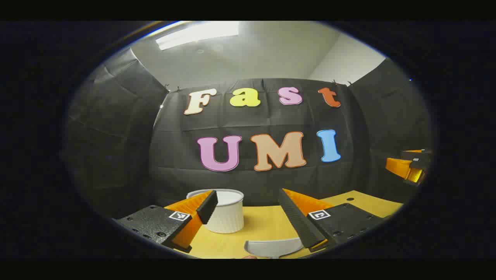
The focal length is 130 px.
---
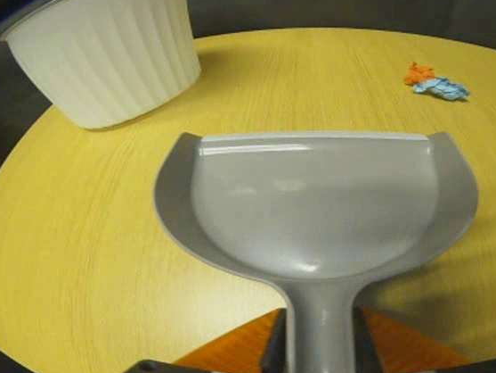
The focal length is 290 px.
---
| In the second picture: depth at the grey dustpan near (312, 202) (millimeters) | 186 |
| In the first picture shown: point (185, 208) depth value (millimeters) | 83 |
